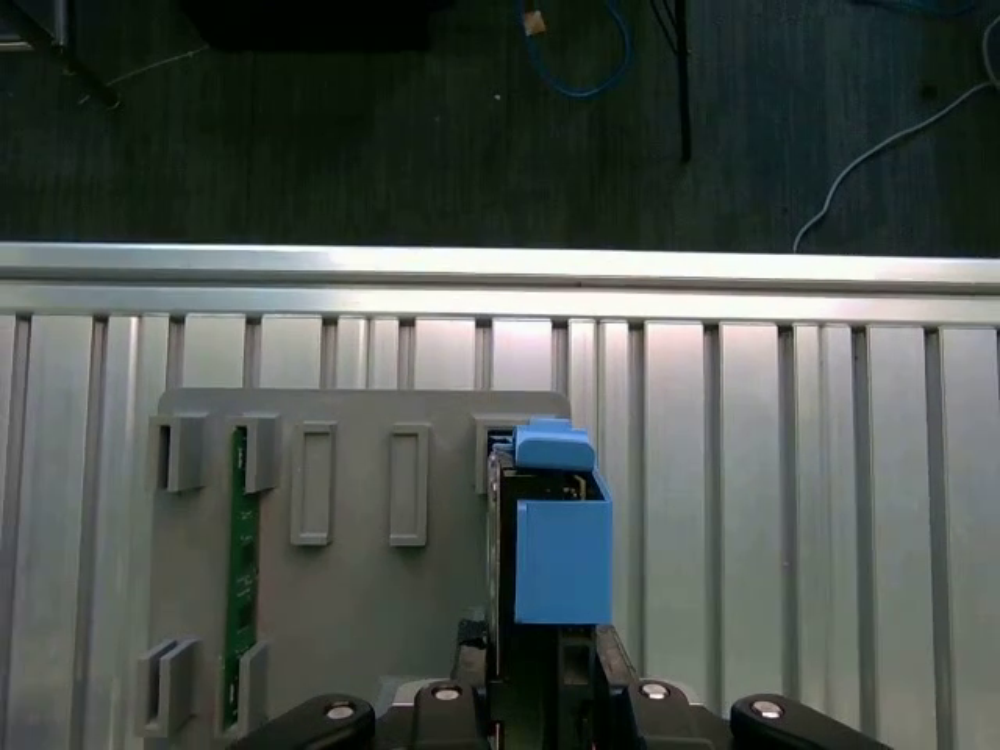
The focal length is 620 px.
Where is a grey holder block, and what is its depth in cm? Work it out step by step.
Location: (164, 683)
Edges: (136, 687), (194, 689)
Size in pixels = sqrt((194 - 136)^2 + (689 - 687)^2) = 58 px
Physical size ≈ 2.5 cm
Depth = focal length * physical size / size in pixels = 620 * 2.5 / 58 = 26.7 cm
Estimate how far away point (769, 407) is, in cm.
32.1
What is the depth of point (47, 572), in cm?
30.5
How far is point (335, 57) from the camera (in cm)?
116.9
